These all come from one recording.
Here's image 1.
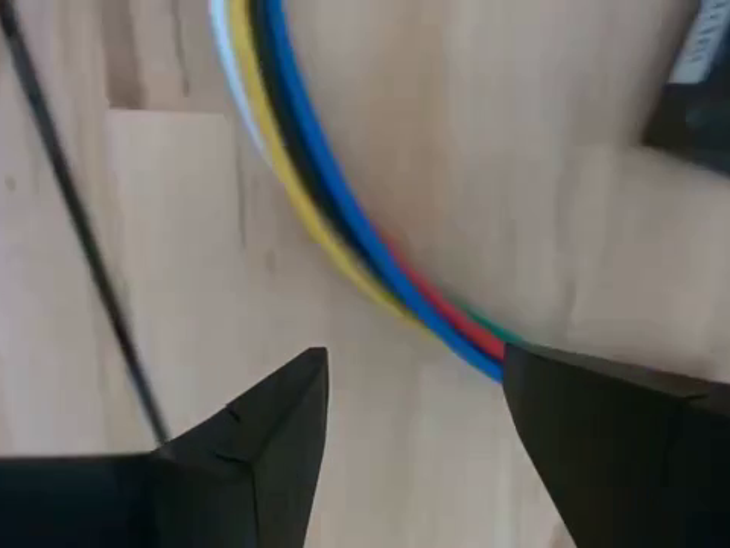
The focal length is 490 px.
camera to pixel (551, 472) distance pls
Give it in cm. 8.8 cm.
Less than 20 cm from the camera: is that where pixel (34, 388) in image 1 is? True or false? True.
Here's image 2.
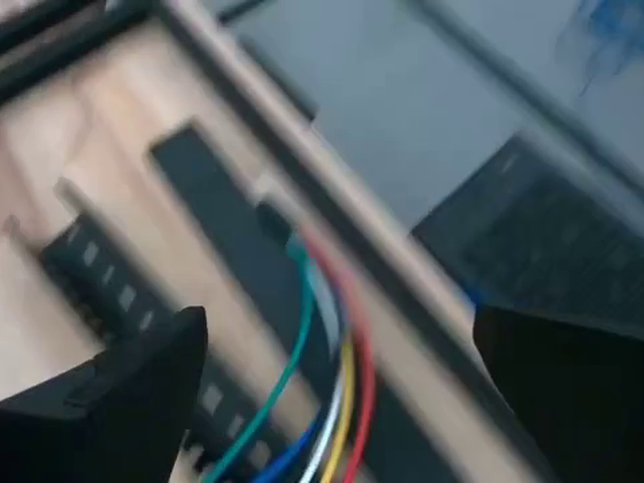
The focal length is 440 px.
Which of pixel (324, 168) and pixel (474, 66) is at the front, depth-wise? Pixel (324, 168).
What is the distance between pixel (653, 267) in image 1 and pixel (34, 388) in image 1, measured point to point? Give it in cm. 19.6 cm.
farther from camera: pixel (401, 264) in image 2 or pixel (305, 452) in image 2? Pixel (401, 264) in image 2.
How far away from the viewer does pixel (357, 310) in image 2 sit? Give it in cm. 31.3 cm.
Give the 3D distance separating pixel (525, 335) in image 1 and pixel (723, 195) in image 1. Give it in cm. 7.0 cm.
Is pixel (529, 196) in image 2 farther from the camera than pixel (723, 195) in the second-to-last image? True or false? True.
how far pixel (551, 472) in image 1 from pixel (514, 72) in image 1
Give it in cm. 10.0 cm.
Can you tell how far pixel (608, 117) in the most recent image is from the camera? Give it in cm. 132.4 cm.
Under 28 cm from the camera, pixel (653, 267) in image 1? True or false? True.
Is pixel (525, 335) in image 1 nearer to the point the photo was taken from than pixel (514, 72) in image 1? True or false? False.
